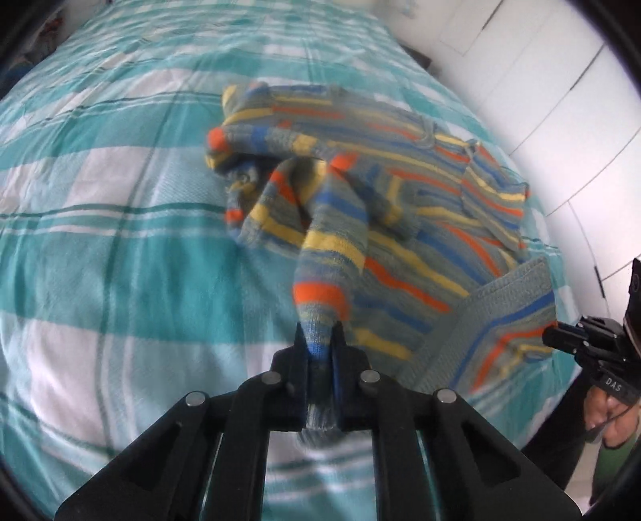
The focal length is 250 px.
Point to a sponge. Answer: Not in view.
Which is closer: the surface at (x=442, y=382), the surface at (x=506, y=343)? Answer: surface at (x=442, y=382)
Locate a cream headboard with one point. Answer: Not visible.
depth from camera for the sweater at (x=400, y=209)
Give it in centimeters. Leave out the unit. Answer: 16.0
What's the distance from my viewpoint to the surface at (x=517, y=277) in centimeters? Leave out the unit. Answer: 17.0
